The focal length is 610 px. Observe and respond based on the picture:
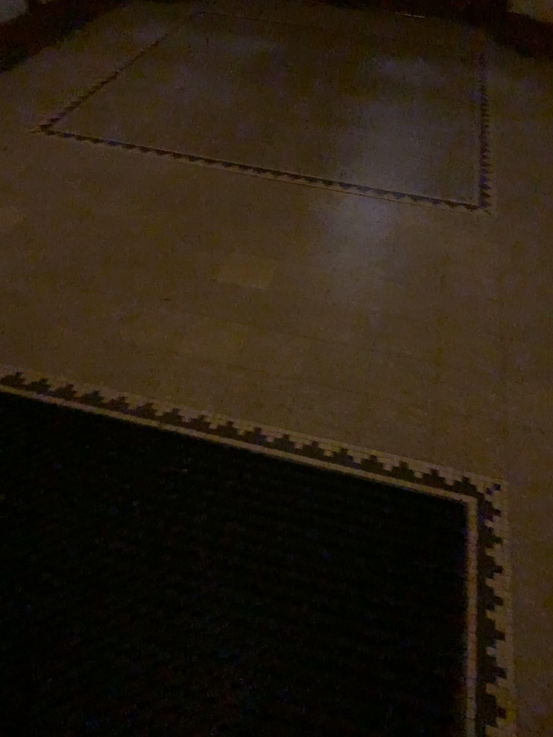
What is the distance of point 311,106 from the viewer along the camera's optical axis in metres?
3.41

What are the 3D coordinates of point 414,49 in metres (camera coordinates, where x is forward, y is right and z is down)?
(4.29, 0.98, -2.19)

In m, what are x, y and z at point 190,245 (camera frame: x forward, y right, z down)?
(2.32, -0.32, -0.44)

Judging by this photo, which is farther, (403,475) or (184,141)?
(184,141)

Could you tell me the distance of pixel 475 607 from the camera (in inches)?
53.3

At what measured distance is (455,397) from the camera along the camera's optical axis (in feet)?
5.97

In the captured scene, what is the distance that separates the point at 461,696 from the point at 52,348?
1.42 meters

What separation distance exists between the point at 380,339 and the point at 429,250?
2.03 ft

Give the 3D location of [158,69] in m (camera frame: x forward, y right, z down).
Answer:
(3.66, -0.70, -1.74)

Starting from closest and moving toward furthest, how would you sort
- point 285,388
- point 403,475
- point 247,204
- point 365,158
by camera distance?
1. point 403,475
2. point 285,388
3. point 247,204
4. point 365,158

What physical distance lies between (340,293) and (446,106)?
6.58ft

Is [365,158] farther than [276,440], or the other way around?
[365,158]

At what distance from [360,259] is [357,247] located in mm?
78

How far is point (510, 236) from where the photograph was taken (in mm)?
2535

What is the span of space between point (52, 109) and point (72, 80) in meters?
0.41

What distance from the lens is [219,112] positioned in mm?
3262

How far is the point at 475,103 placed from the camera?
3.62 meters

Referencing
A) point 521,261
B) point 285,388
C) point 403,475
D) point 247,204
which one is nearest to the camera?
point 403,475

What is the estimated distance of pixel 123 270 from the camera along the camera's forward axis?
2.18 m

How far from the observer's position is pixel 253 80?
363 cm

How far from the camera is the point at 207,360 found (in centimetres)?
188

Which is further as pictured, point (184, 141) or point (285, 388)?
point (184, 141)

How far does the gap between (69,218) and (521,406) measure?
70.4 inches
